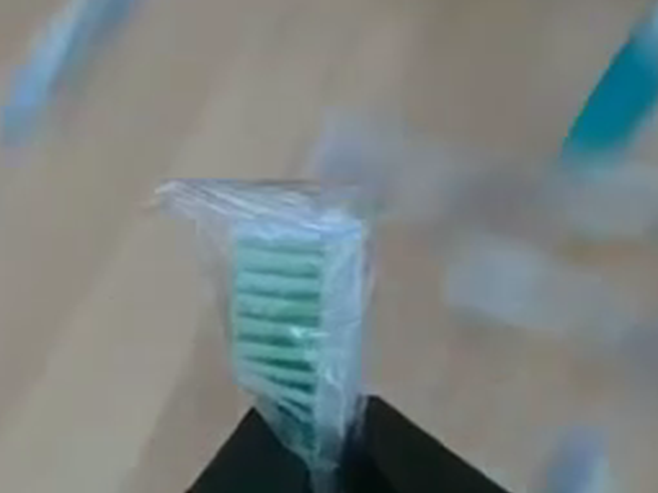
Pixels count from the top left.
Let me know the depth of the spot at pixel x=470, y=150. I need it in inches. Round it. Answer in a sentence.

The spot at pixel x=470, y=150 is at a depth of 16 inches.

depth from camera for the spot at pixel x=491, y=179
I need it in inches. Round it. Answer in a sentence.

Seen from the camera, the spot at pixel x=491, y=179 lies at a depth of 16 inches.

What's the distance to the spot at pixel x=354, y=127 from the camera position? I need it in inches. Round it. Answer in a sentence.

The estimated depth of the spot at pixel x=354, y=127 from the camera is 16 inches.

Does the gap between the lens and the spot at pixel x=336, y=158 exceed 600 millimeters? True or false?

False

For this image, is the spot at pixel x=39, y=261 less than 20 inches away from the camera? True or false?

True

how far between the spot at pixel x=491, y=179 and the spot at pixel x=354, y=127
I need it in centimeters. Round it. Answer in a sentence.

The 3D distance between the spot at pixel x=491, y=179 and the spot at pixel x=354, y=127 comes to 7 centimeters.

